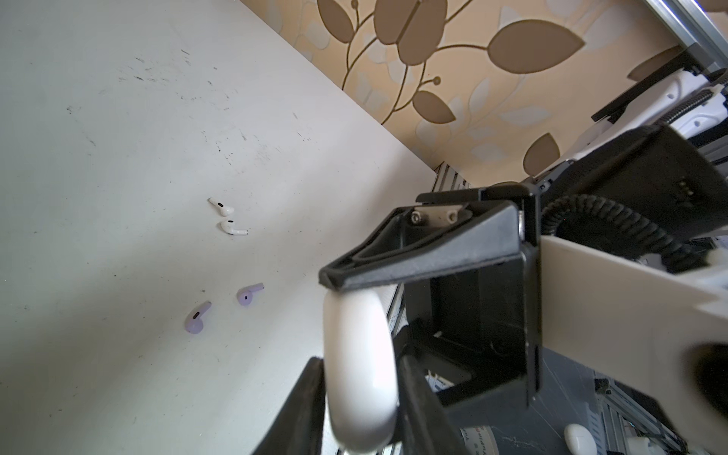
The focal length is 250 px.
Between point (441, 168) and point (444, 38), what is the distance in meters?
0.253

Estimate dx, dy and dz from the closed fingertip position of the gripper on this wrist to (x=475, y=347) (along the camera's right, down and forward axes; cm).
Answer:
(5.9, 0.9, 3.9)

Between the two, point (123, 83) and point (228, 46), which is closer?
point (123, 83)

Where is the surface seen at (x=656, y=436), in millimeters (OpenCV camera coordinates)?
(604, 403, 520)

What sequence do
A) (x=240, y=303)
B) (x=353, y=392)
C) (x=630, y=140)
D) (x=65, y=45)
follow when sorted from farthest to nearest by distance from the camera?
(x=65, y=45) → (x=240, y=303) → (x=630, y=140) → (x=353, y=392)

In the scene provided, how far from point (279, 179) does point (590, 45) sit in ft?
1.834

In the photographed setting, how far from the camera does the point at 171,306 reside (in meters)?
0.266

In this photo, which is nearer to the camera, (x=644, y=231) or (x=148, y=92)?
(x=644, y=231)

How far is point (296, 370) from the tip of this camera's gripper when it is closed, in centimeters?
23.8

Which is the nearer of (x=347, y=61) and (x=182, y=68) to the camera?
(x=182, y=68)

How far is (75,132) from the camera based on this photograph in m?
0.296

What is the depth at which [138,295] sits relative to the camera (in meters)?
0.258

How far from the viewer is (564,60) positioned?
1.483 feet

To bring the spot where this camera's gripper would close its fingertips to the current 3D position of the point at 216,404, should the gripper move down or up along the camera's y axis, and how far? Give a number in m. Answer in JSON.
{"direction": "down", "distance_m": 0.113}

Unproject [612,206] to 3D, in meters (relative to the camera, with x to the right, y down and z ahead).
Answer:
(0.122, -0.009, 0.124)

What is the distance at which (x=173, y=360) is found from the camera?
24.9 centimetres

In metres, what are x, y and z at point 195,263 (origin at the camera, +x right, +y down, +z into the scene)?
(-0.194, 0.040, 0.293)

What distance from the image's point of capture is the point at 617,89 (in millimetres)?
445

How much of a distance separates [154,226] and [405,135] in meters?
0.552

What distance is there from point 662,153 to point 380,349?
7.42 inches

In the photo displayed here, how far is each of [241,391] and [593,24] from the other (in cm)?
70.2

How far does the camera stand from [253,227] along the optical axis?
1.128 ft

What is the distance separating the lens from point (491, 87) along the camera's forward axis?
521mm

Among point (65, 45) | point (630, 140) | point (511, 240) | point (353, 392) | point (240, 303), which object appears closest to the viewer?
point (353, 392)

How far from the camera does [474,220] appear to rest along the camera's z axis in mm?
104

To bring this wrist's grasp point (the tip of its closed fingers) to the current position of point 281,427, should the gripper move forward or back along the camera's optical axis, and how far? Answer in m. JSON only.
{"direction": "back", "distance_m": 0.032}

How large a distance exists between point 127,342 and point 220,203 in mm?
164
